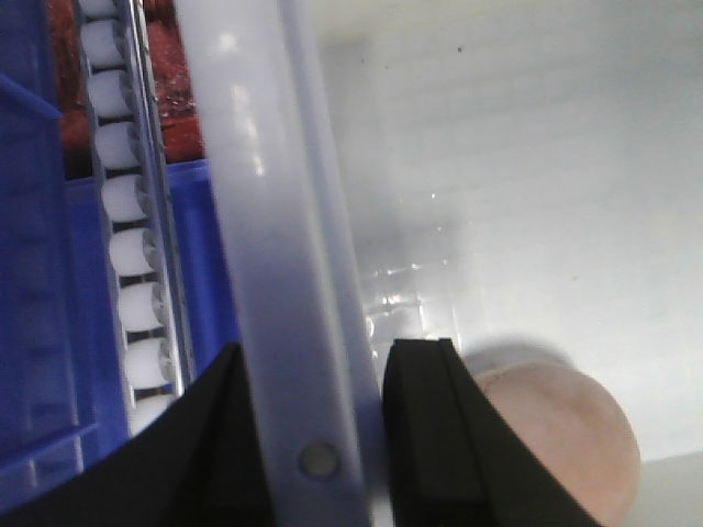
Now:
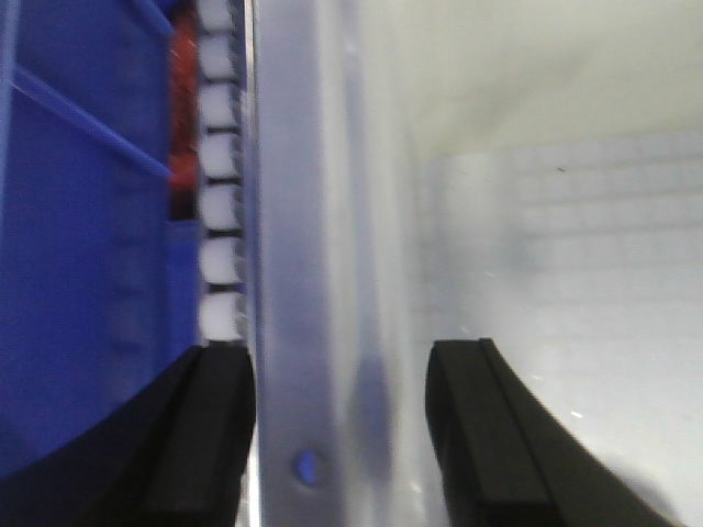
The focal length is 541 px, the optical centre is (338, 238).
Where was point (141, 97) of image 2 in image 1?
[17, 36]
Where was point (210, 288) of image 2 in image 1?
[115, 226]
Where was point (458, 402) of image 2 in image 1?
on the gripper
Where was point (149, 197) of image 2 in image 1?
[41, 138]
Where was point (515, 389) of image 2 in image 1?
on the gripper
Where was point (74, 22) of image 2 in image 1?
out of view
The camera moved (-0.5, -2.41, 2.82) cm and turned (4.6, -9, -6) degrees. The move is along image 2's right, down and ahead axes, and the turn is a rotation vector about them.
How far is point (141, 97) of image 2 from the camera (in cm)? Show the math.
Same point in image 1: (17, 36)
Lens distortion: small
Without the rotation = (17, 36) rotated by (-4.6, 9, 6) degrees = (147, 72)
Parallax in y = 72 − 97 = -25 px
Pixels from centre = 72 − 238 = -166 px
Depth = (focal length × move down − pixels from centre × move ahead) ÷ parallax = (541 × (-2.41) − (-166) × 2.82) ÷ (-25) = (-1303.81 − (-468.12)) ÷ (-25) = -835.69 ÷ (-25) = 33.4 cm
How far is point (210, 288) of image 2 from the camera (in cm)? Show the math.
Same point in image 1: (115, 226)
Lens distortion: small
Without the rotation = (115, 226) rotated by (-4.6, 9, 6) degrees = (209, 251)
Parallax in y = 251 − 288 = -37 px
Pixels from centre = 251 − 238 = 13 px
Depth = (focal length × move down − pixels from centre × move ahead) ÷ parallax = (541 × (-2.41) − 13 × 2.82) ÷ (-37) = (-1303.81 − 36.66) ÷ (-37) = -1340.47 ÷ (-37) = 36.2 cm
